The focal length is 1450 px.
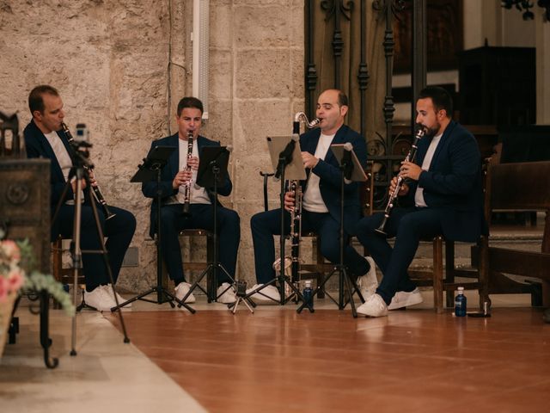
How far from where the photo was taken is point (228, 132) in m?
10.2

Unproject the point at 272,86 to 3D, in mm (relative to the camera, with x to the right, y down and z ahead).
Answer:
(-15, -848, 10249)

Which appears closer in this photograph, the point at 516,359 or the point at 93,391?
the point at 93,391

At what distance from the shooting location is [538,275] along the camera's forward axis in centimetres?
848

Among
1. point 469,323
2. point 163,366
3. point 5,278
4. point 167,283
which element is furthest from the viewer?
point 167,283

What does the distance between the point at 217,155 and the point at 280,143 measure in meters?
0.43

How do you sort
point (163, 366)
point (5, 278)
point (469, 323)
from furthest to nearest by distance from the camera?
point (469, 323) > point (163, 366) > point (5, 278)

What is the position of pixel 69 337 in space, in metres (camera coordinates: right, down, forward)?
(-1.01, 0.65, 7.15)

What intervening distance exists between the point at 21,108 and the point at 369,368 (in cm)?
463

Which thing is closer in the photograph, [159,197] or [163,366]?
[163,366]

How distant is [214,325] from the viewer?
7.80 meters

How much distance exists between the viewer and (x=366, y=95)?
431 inches

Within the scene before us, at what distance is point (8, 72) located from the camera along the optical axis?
9.91m

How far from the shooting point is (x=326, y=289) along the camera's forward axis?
1033cm

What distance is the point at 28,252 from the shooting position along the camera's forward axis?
539cm

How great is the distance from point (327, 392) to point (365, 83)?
5675mm

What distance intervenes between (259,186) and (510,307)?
6.83 feet

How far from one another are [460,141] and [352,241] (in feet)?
8.03

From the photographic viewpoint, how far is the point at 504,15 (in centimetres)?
1929

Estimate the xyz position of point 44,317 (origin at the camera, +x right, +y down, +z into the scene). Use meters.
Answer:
(-0.99, 0.48, 6.19)

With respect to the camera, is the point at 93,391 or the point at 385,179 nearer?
the point at 93,391

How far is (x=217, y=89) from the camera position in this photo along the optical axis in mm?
10184

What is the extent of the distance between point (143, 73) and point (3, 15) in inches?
40.2
